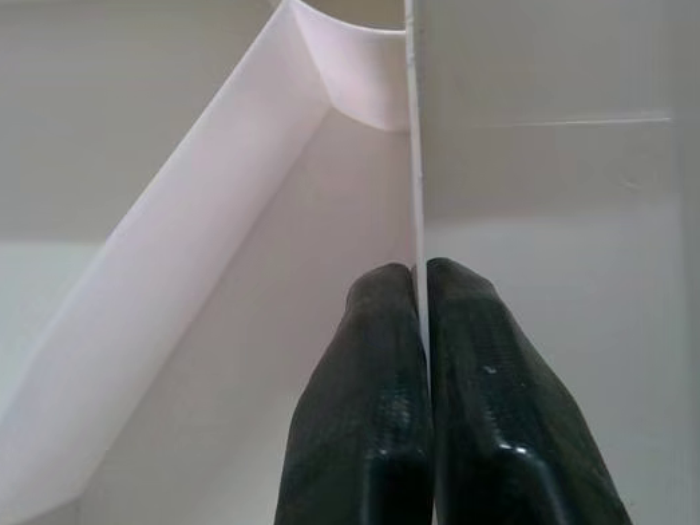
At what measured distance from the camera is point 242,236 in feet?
0.492

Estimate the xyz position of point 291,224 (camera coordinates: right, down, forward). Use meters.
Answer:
(-0.016, -0.011, 0.152)

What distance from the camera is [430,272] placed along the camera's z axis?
0.275ft

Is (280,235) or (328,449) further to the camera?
(280,235)

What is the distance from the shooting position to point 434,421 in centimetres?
6.9

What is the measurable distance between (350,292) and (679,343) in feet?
0.284

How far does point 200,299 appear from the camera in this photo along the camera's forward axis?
0.146m

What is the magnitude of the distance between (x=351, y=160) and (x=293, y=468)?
3.98 inches

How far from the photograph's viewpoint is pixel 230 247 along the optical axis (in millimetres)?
149

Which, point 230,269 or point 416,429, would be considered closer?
point 416,429

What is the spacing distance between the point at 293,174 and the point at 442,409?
0.327ft

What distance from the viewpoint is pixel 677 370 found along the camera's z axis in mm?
122

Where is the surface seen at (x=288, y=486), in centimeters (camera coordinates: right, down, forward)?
(-0.7, 2.5, 6.1)

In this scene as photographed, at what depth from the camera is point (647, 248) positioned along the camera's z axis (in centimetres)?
13.1

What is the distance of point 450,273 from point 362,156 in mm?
73

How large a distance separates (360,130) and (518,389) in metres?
0.102

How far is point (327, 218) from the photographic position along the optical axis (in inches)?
5.82

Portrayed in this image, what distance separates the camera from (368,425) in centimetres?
6.0

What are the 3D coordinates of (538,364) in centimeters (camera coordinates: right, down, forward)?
(2.4, 1.3, 6.8)

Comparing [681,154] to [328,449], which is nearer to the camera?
[328,449]
